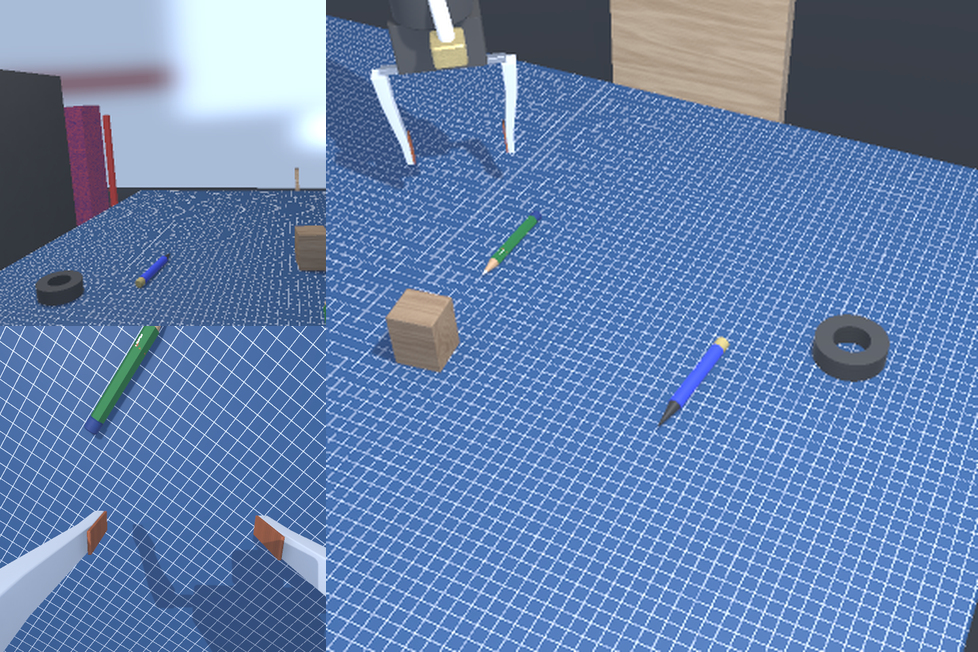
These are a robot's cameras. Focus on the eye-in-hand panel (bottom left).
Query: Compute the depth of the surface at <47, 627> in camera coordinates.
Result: Roughly 8.5 inches.
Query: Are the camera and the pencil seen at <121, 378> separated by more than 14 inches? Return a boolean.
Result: False
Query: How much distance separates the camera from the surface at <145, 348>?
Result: The surface at <145, 348> sits about 5.9 inches away.
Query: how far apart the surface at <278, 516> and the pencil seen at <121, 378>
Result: Around 6.3 inches.
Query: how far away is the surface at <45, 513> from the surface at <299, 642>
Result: About 10.2 inches, straight-line.
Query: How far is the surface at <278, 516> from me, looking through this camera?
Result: About 7.2 inches.
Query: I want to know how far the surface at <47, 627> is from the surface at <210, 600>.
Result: They're about 6.3 inches apart.
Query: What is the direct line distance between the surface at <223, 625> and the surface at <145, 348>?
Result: Approximately 9.4 inches.
